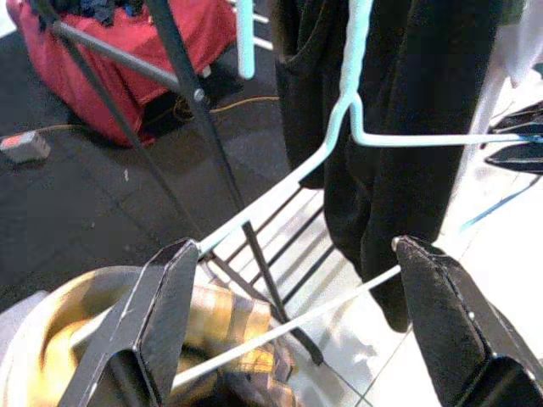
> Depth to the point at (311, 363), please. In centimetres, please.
92.6
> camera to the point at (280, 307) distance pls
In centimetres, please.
76.4
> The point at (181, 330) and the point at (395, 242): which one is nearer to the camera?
point at (181, 330)
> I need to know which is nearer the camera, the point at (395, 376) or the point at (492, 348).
point at (492, 348)
